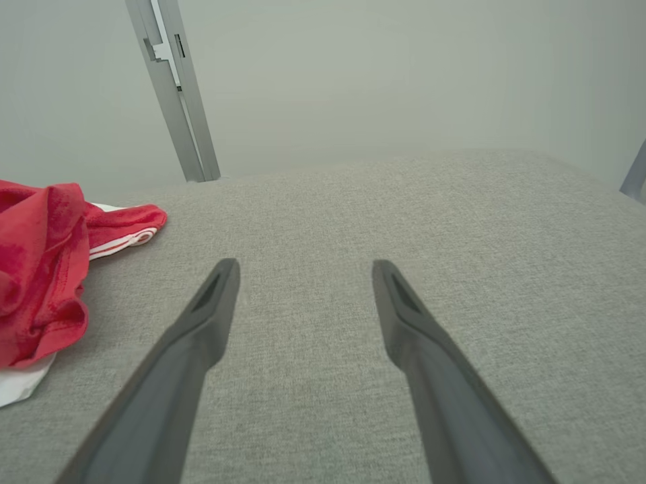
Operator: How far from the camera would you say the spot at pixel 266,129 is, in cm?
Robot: 63.0
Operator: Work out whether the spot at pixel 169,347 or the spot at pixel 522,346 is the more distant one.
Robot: spot at pixel 522,346
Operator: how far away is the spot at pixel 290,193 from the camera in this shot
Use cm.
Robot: 33.4
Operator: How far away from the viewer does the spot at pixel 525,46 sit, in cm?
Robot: 61.6
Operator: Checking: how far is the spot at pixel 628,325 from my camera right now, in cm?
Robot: 19.6
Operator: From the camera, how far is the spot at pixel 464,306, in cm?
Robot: 20.7
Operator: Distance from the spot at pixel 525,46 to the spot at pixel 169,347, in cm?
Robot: 77.1
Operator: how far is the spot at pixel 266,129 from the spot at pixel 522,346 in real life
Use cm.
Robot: 56.4
